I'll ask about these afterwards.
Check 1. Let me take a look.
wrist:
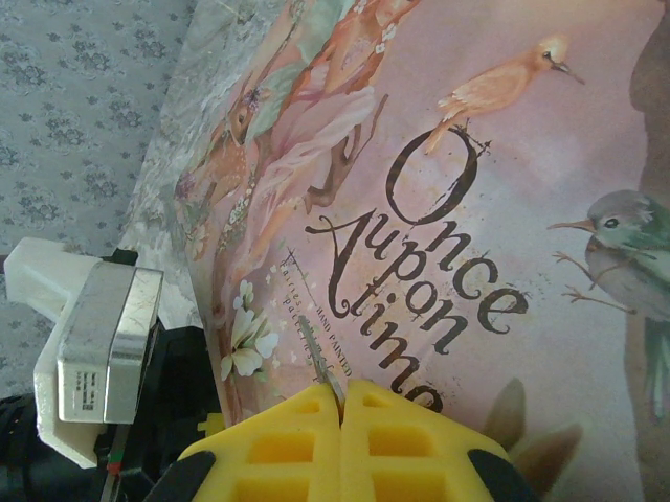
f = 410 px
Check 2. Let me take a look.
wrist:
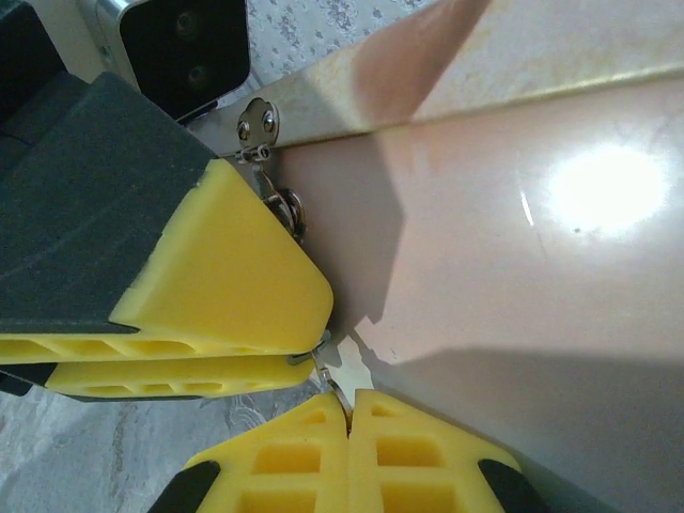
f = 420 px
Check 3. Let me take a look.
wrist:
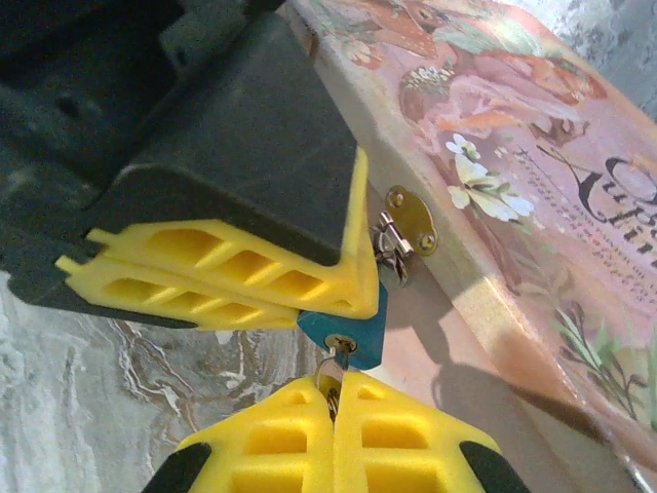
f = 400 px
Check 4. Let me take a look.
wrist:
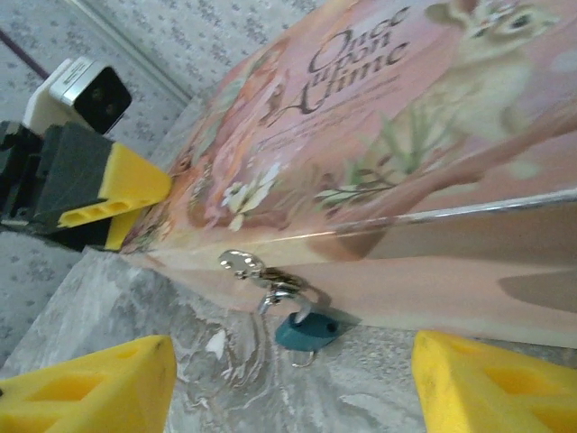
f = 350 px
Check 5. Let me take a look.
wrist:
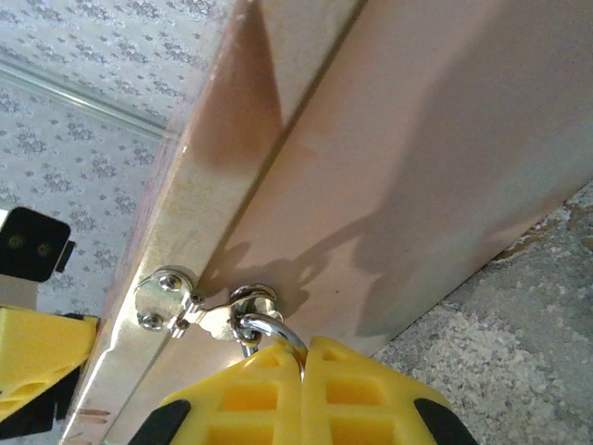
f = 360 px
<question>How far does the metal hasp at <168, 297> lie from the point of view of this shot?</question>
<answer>3 inches</answer>
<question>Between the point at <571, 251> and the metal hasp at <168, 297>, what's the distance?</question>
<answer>4 inches</answer>
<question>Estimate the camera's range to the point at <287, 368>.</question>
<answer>3 inches</answer>
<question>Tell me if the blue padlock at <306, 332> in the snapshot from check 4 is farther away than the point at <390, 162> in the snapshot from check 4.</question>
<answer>yes</answer>
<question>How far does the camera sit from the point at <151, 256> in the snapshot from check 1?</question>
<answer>18 inches</answer>
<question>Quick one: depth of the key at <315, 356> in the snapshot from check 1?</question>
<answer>5 inches</answer>
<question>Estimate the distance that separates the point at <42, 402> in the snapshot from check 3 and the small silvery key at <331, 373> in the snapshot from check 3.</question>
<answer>4 inches</answer>
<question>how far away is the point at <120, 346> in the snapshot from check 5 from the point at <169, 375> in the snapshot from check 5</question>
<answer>1 inch</answer>
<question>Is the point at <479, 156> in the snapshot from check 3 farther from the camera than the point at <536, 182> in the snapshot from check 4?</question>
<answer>yes</answer>
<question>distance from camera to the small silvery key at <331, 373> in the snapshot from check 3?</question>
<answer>3 inches</answer>
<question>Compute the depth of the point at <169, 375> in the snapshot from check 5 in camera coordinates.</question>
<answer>5 inches</answer>
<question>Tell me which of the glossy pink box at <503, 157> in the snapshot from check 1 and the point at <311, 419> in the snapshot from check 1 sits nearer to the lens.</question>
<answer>the point at <311, 419> in the snapshot from check 1</answer>
